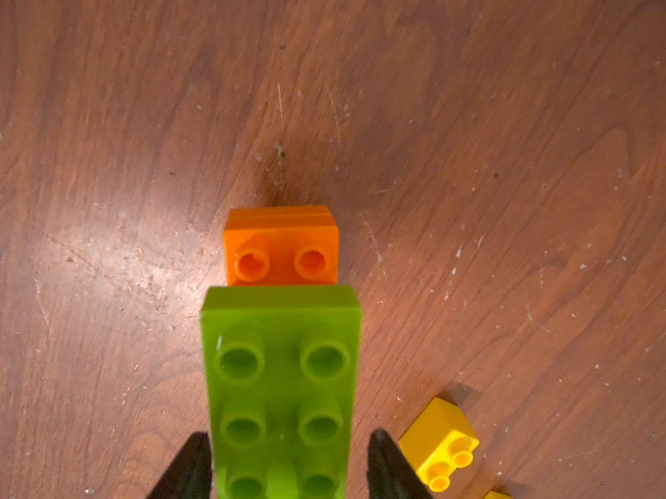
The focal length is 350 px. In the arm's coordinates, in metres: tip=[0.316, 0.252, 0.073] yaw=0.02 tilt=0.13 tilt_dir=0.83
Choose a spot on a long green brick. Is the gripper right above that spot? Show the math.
Long green brick: at (279, 380)
Spot straight below the gripper: (294, 454)
Gap right in the image ≈ -0.004 m
Gap up in the image ≈ 0.030 m
Image right, in the arm's axes = (cos(yaw), sin(yaw)) = (cos(0.02), sin(0.02)) = (1.000, 0.020)
Image up, in the arm's axes = (-sin(yaw), cos(yaw)) = (-0.020, 1.000)
Move = gap right × image right + gap up × image up = -0.004 × (1.000, 0.020) + 0.030 × (-0.020, 1.000) = (-0.005, 0.030) m
Target = tip + move = (0.316, 0.252) + (-0.005, 0.030) = (0.311, 0.282) m
Distance to move = √((-0.005)² + 0.030²) = 0.030 m
Lined up (within 0.02 m)? 0.030 ≥ 0.02, so no
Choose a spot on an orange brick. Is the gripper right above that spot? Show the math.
Orange brick: at (280, 246)
Spot straight below the gripper: (294, 454)
Gap right in the image ≈ -0.002 m
Gap up in the image ≈ 0.046 m
Image right, in the arm's axes = (cos(yaw), sin(yaw)) = (cos(0.02), sin(0.02)) = (1.000, 0.020)
Image up, in the arm's axes = (-sin(yaw), cos(yaw)) = (-0.020, 1.000)
Move = gap right × image right + gap up × image up = -0.002 × (1.000, 0.020) + 0.046 × (-0.020, 1.000) = (-0.003, 0.046) m
Target = tip + move = (0.316, 0.252) + (-0.003, 0.046) = (0.313, 0.298) m
Distance to move = √((-0.003)² + 0.046²) = 0.046 m
Lined up (within 0.02 m)? 0.046 ≥ 0.02, so no
